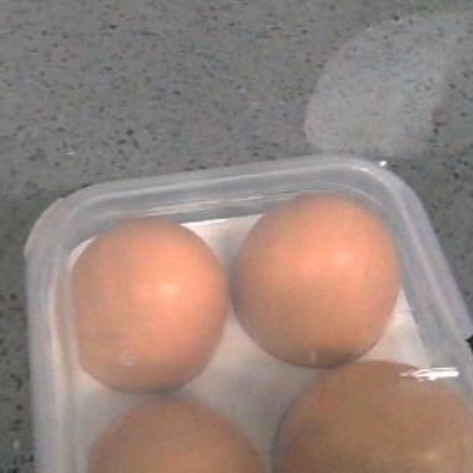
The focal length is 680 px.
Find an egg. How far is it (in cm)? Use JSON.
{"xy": [317, 260], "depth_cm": 15.7}
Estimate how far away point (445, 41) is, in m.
0.28
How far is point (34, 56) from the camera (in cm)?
27.2
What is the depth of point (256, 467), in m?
0.14
